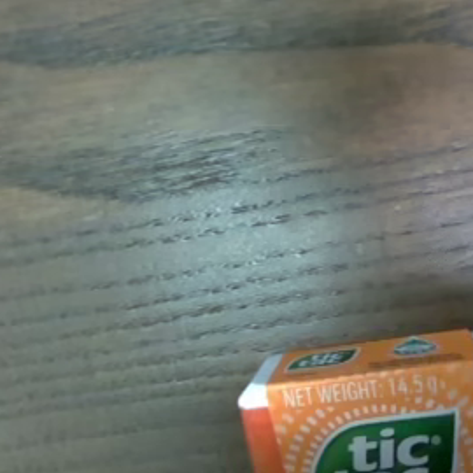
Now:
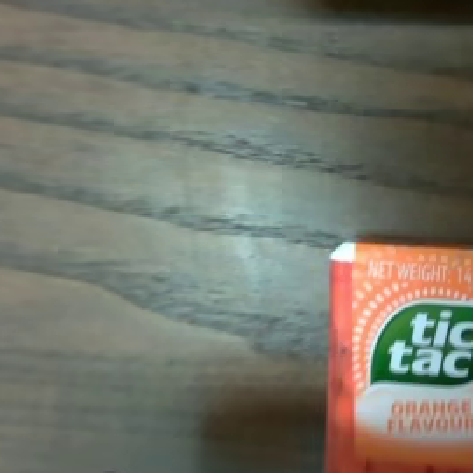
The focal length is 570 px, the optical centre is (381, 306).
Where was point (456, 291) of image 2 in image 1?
moved
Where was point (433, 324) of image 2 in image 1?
moved
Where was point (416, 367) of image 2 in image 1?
moved
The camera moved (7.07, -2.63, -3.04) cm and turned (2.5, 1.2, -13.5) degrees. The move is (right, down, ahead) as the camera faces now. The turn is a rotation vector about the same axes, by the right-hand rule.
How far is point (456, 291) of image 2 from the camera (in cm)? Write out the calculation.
In image 1: it moved, so can't triangulate
Estimated depth ≈ 9.7 cm
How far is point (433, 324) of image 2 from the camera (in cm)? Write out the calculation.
In image 1: it moved, so can't triangulate
Estimated depth ≈ 9.8 cm
